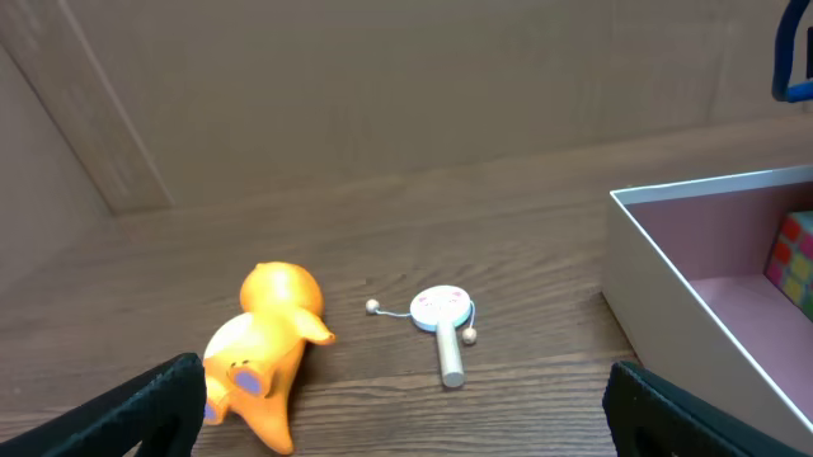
Is the orange toy beyond where the jaws end up after a 5 cm advance along their pointing direction?
yes
The distance from the gripper fingertips to the cube is what?
33.4 cm
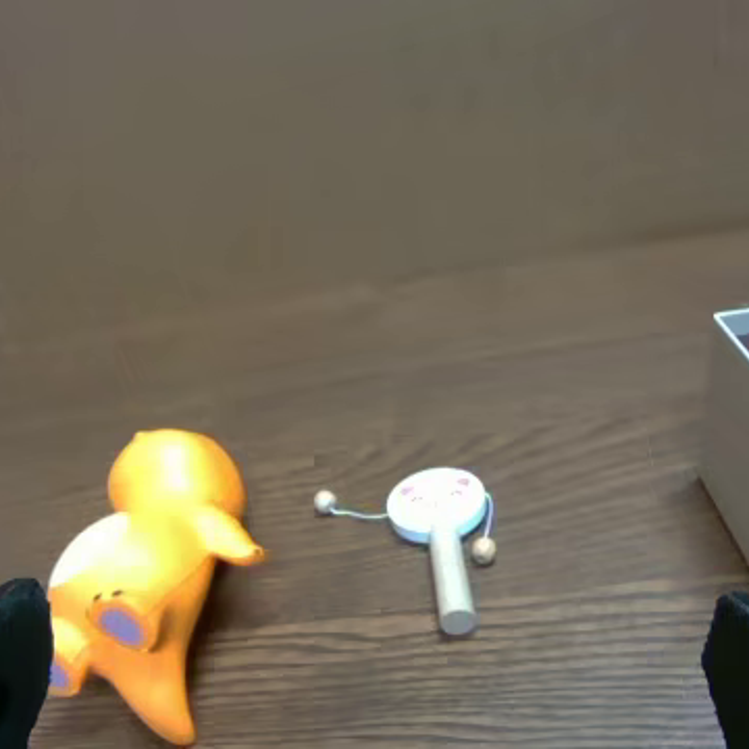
Is the orange toy beyond where the jaws end up after a 20 cm advance along their pointing direction?
no
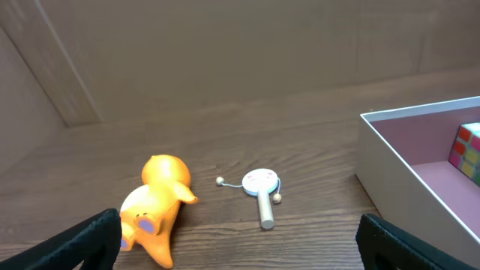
Is the cube beyond where the jaws end up after a 10 cm advance along their pointing direction?
yes
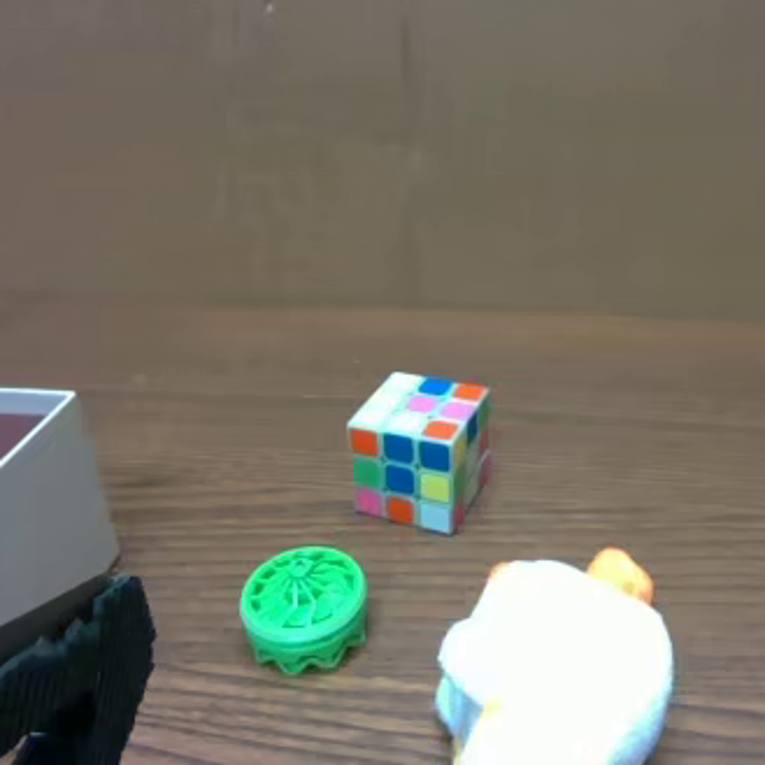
Is the cube beyond where the jaws end up after a 42 cm advance along their pointing direction?
no
